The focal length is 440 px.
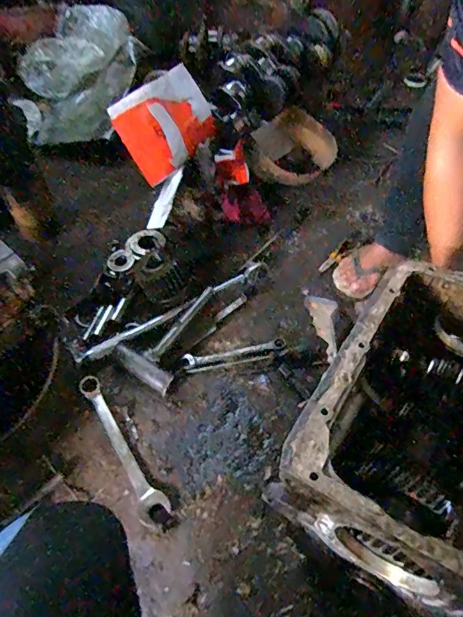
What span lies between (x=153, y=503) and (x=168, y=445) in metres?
0.103

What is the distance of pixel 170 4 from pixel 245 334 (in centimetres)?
157.1

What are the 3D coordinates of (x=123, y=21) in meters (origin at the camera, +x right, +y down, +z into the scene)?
(-0.391, -1.034, 1.567)

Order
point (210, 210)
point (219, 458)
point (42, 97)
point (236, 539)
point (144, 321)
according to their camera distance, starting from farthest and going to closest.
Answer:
point (42, 97) > point (210, 210) > point (144, 321) > point (219, 458) > point (236, 539)

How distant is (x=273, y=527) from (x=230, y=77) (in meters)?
0.985

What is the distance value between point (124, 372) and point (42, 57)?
116.6 cm

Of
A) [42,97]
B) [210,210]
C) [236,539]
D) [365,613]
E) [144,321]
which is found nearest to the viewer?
[365,613]

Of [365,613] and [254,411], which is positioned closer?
[365,613]

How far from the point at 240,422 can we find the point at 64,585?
1.465 feet

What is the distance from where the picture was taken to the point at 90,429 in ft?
2.705

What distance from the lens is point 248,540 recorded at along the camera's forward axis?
713 millimetres

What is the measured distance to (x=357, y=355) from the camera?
1.762ft

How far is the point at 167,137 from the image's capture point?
91.4cm

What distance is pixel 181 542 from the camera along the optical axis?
71.6 cm

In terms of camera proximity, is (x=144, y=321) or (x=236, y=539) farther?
(x=144, y=321)

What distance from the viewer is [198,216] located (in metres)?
1.134

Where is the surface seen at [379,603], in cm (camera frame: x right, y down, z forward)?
(20.9, 41.7, 62.7)

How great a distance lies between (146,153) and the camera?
0.910 metres

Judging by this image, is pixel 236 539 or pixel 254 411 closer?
pixel 236 539

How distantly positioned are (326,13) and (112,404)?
116.1 centimetres

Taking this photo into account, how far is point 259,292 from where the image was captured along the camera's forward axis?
1025 millimetres

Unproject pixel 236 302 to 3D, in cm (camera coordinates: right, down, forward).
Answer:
(1.2, -1.4, 99.3)

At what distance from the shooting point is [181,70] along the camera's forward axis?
0.885 metres
